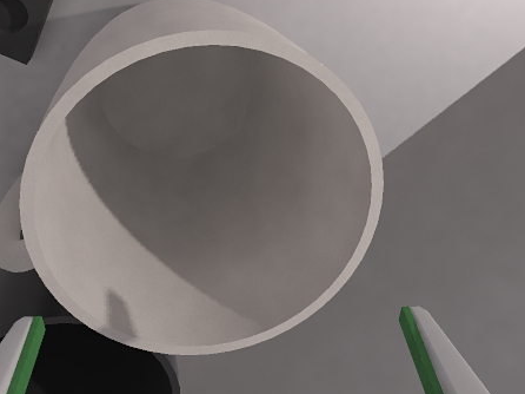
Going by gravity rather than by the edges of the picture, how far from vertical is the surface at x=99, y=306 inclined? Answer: 0°
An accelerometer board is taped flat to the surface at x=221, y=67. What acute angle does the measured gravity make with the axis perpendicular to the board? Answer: 0°
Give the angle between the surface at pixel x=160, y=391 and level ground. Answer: 90°
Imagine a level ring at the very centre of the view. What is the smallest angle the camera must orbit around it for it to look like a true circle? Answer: 30°
